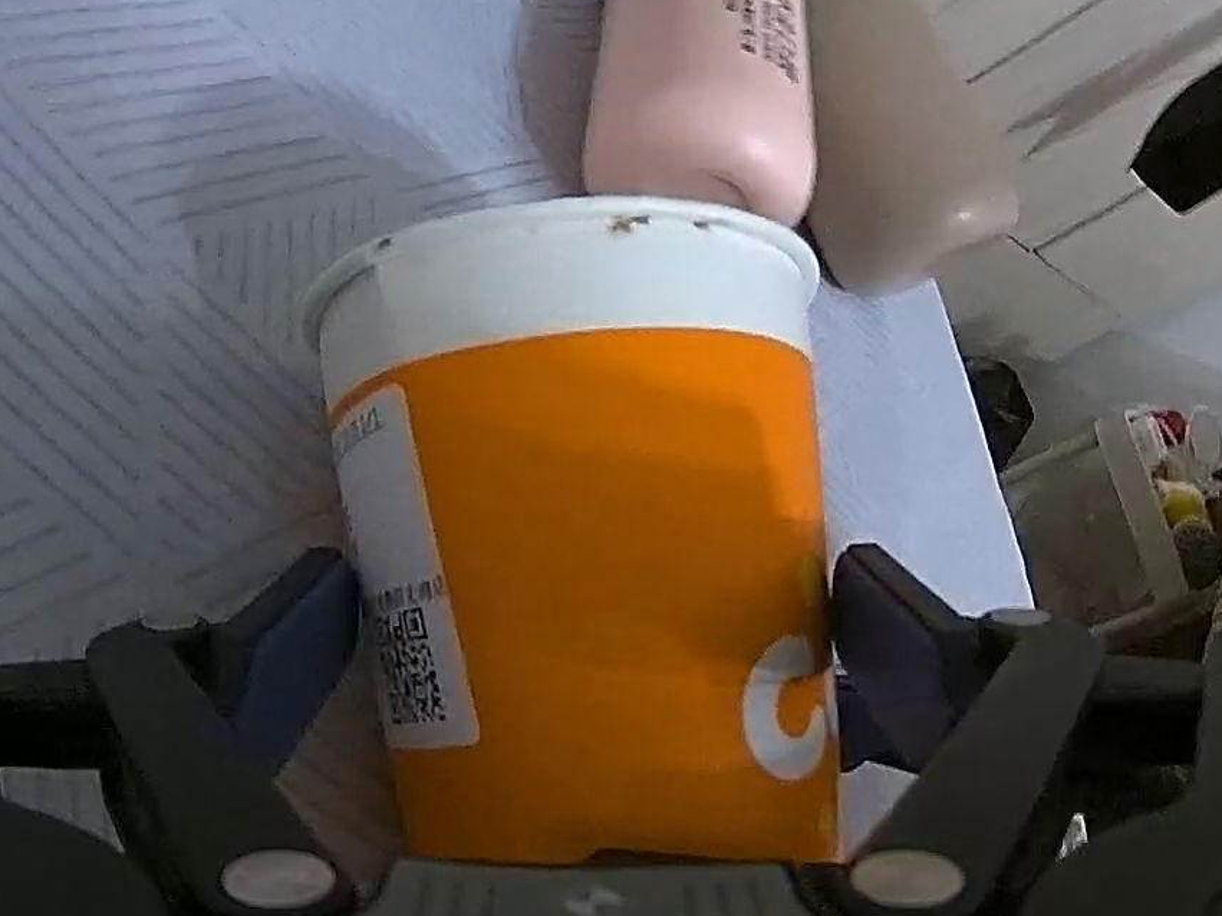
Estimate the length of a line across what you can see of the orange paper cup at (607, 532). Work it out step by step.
Actual size ≈ 6.3 cm
Edges: (351, 544), (822, 523)
Size in pixels = sqrt((822 - 351)^2 + (544 - 523)^2) = 471 px
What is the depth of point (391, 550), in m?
0.135
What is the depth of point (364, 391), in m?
0.141
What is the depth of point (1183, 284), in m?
1.354
